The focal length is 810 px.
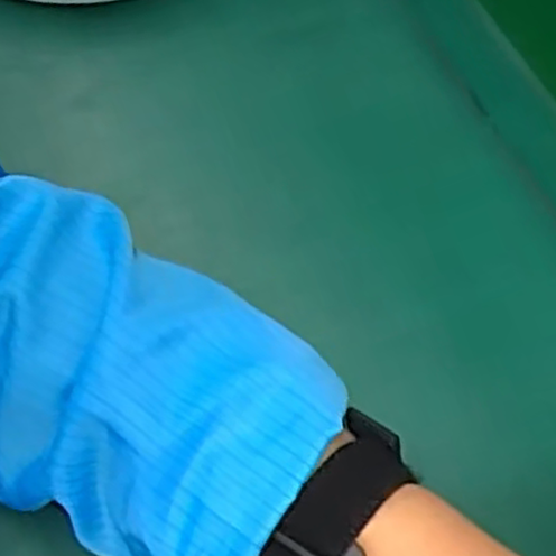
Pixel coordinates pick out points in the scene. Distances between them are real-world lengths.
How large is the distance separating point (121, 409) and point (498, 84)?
0.278 m

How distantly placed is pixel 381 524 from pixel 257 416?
0.048 metres

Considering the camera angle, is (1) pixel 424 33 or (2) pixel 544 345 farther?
(1) pixel 424 33

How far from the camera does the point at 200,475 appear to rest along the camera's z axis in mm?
255

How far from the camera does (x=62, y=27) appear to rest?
1.463ft

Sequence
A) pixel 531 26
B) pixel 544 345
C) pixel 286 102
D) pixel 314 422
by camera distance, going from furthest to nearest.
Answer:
pixel 531 26 → pixel 286 102 → pixel 544 345 → pixel 314 422

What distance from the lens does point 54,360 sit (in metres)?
0.270

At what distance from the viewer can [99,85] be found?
17.04 inches

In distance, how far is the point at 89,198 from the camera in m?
0.306

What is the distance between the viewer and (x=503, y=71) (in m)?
0.430

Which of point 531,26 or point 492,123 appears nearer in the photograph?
point 492,123

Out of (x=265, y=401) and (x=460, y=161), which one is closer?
(x=265, y=401)

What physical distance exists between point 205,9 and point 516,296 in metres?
0.229

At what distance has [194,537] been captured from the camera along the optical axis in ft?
0.830

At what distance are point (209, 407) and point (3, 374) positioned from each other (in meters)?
0.072

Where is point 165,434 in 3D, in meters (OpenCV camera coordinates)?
(-0.035, 0.047, 0.257)

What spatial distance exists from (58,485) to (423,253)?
0.210 meters

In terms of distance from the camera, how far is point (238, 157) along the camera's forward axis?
0.417 metres

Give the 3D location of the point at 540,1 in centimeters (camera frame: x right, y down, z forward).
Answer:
(29.5, -30.8, 88.4)

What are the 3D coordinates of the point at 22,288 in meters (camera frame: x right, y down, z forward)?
(-0.086, 0.003, 0.275)

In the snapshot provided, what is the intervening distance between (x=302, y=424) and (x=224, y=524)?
1.46 inches

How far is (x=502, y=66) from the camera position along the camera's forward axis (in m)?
0.431

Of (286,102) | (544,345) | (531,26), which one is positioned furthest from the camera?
(531,26)
